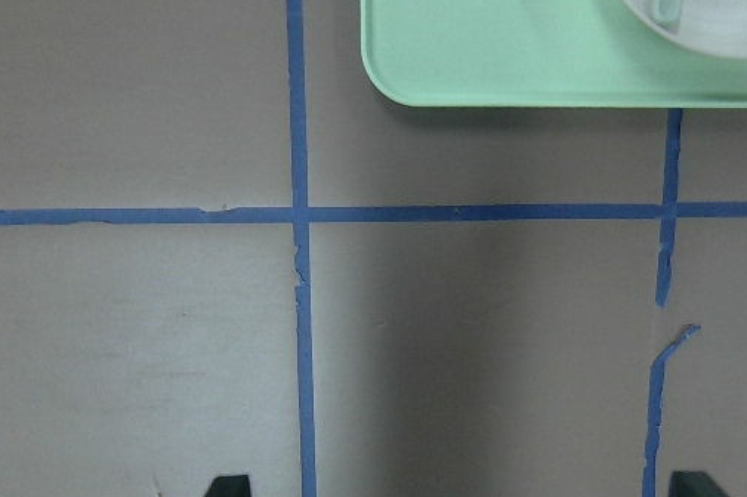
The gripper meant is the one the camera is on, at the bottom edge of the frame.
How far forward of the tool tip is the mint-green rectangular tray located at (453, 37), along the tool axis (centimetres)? 30.1 centimetres
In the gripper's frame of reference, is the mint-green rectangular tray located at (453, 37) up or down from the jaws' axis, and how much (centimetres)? 15.4 centimetres up
